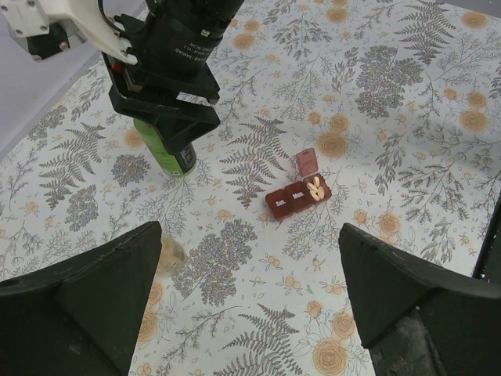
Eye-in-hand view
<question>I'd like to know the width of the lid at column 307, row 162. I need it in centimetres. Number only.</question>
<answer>2.7</answer>
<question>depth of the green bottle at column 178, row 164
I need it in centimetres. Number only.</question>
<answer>38.0</answer>
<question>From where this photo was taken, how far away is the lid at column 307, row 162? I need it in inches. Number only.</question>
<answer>16.4</answer>
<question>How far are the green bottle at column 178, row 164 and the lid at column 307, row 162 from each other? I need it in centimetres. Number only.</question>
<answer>17.1</answer>
